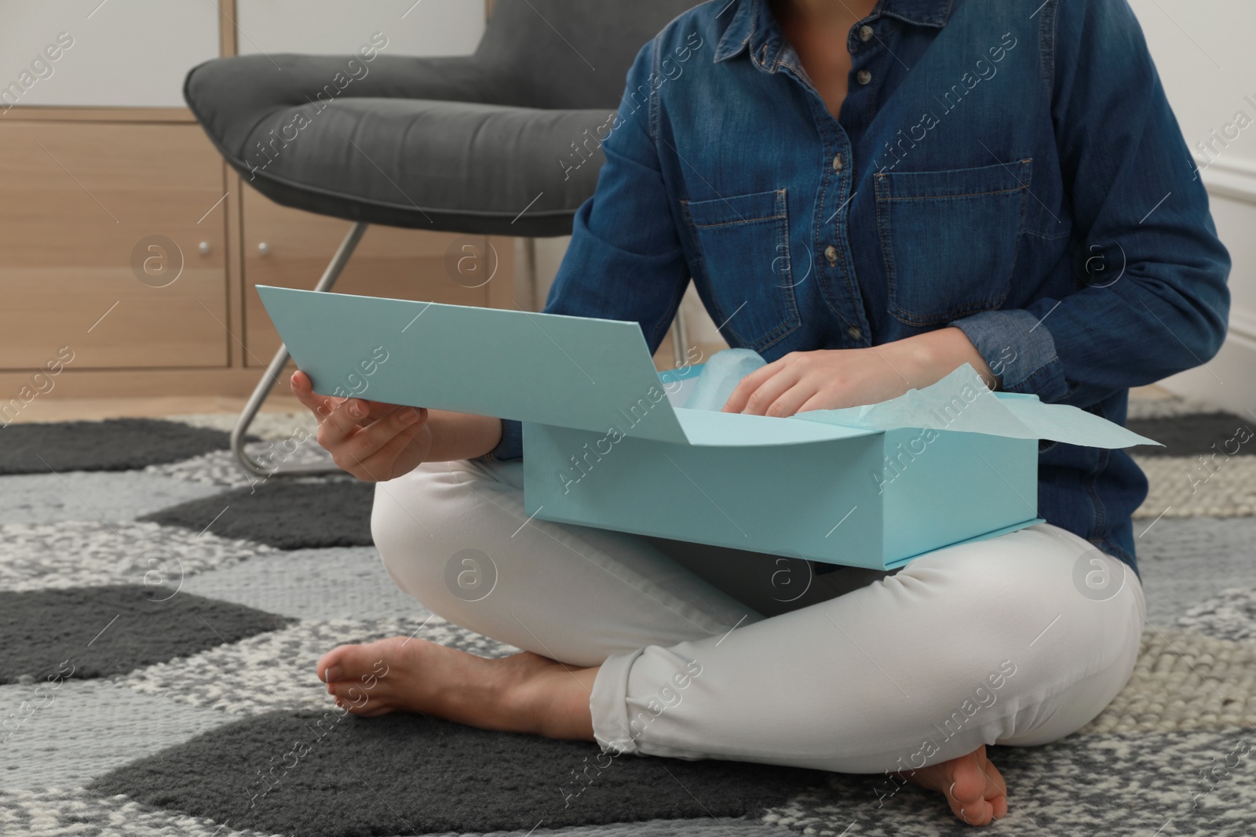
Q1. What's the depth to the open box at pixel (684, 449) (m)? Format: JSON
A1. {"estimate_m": 1.445}

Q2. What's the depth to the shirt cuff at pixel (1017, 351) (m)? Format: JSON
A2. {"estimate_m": 1.502}

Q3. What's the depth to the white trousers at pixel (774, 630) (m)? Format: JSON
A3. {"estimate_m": 1.489}

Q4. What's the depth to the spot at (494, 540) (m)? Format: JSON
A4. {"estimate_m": 1.639}

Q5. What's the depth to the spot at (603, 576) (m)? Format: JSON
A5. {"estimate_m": 1.618}

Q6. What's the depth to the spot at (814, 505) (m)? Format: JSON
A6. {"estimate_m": 1.385}

